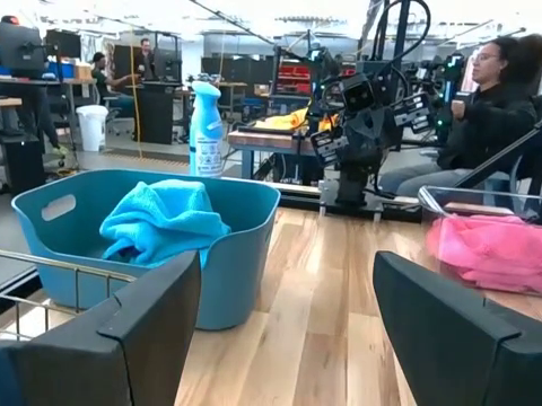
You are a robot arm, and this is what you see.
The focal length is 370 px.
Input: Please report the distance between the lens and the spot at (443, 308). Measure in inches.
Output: 3.0 in.
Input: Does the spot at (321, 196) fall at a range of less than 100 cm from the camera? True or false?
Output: True.
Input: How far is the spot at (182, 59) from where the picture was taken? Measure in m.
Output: 5.192 m.
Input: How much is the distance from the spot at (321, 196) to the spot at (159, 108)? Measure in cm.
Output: 520.6 cm.
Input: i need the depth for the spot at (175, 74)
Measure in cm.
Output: 524.6 cm.
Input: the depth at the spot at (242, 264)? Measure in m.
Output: 0.355 m.
